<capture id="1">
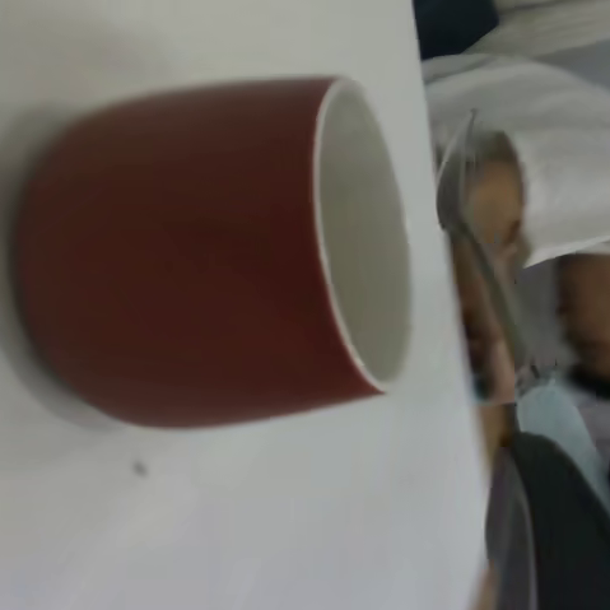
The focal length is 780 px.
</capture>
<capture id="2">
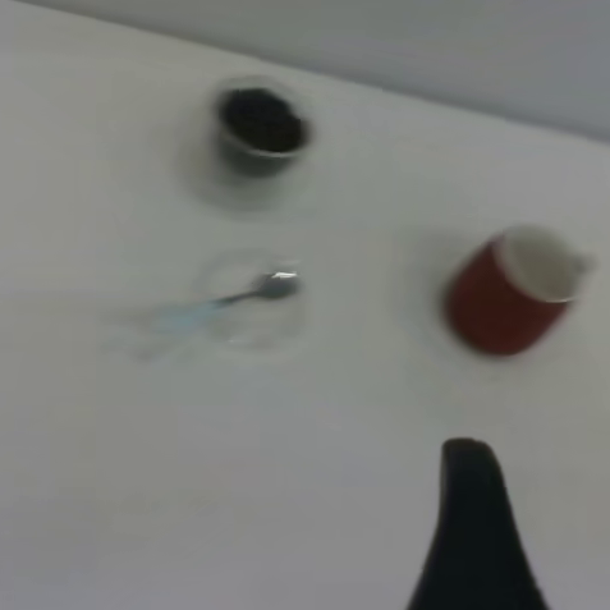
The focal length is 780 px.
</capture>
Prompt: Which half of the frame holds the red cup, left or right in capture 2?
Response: Right.

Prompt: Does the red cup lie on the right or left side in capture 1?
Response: Left.

